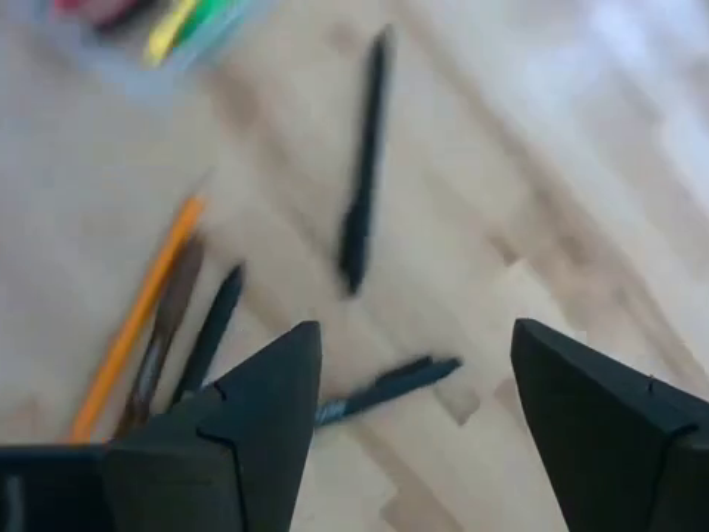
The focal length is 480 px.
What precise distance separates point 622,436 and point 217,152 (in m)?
0.214

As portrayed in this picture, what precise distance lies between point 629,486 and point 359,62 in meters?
0.242

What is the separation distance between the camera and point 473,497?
244mm

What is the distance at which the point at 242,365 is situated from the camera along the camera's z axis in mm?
81

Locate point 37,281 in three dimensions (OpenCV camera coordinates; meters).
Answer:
(-0.135, 0.007, 0.212)

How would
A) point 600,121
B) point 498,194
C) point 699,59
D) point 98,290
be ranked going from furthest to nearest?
point 699,59 > point 600,121 > point 498,194 > point 98,290

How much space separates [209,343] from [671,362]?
268 millimetres

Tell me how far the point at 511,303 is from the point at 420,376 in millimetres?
67

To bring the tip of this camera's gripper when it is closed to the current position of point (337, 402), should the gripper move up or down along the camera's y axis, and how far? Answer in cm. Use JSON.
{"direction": "down", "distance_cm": 4.8}

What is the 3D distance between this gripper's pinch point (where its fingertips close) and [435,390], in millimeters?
147

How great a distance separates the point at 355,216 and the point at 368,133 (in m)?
0.046

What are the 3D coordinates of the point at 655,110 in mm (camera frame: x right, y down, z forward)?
(198, -103, 303)

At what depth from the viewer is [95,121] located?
0.738 ft

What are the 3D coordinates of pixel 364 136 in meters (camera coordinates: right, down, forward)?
(0.005, -0.068, 0.254)

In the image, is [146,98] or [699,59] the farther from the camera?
[699,59]

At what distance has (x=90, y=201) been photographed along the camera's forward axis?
0.723 feet

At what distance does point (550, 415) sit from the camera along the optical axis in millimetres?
87

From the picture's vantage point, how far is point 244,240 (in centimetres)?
23.4

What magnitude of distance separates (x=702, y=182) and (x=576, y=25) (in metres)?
0.133

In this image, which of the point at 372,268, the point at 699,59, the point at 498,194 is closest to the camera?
the point at 372,268

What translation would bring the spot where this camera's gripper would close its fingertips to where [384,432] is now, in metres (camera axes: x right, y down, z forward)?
(-0.002, 0.064, 0.129)

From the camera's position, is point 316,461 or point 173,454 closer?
point 173,454

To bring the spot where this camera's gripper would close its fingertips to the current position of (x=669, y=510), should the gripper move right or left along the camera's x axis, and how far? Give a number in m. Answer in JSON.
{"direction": "right", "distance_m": 0.022}

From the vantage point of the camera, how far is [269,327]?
0.231 m

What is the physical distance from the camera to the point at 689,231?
29.8 centimetres

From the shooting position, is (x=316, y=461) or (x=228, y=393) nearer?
(x=228, y=393)

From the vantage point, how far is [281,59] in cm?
24.9
